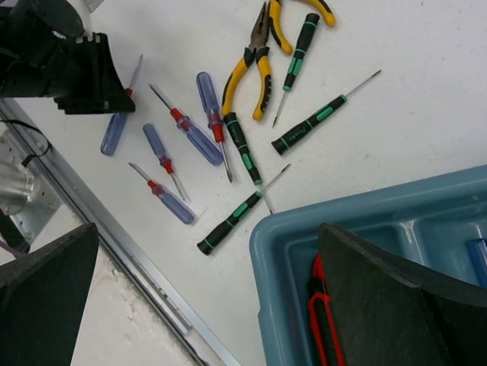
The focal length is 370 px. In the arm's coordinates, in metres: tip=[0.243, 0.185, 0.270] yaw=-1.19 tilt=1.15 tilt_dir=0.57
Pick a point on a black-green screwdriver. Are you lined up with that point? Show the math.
Black-green screwdriver: at (223, 228)
Going straight down, the gripper lands at: (306, 256)
Offset right in the picture: about -0.098 m
Offset up in the picture: about 0.036 m
Picture right, in the arm's axes = (cos(yaw), sin(yaw)) = (cos(-1.19), sin(-1.19)) = (0.372, -0.928)
Picture up, in the arm's axes = (-sin(yaw), cos(yaw)) = (0.928, 0.372)
Move = offset right * picture right + offset up * picture up = -0.098 * (0.372, -0.928) + 0.036 * (0.928, 0.372) = (-0.003, 0.104) m
Goal = tip + move = (0.243, 0.185) + (-0.003, 0.104) = (0.240, 0.289) m
Distance to move = sqrt((-0.003)^2 + 0.104^2) = 0.104 m
Lined up (within 0.02 m)? 0.104 >= 0.02, so no
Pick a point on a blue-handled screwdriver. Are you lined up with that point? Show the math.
Blue-handled screwdriver: at (170, 200)
Going straight down, the gripper lands at: (306, 256)
Offset right in the picture: about -0.171 m
Offset up in the picture: about 0.076 m
Picture right, in the arm's axes = (cos(yaw), sin(yaw)) = (cos(-1.19), sin(-1.19)) = (0.372, -0.928)
Picture up, in the arm's axes = (-sin(yaw), cos(yaw)) = (0.928, 0.372)
Move = offset right * picture right + offset up * picture up = -0.171 * (0.372, -0.928) + 0.076 * (0.928, 0.372) = (0.007, 0.187) m
Goal = tip + move = (0.243, 0.185) + (0.007, 0.187) = (0.250, 0.372) m
Distance to move = sqrt(0.007^2 + 0.187^2) = 0.187 m
Lined up (within 0.02 m)? 0.187 >= 0.02, so no
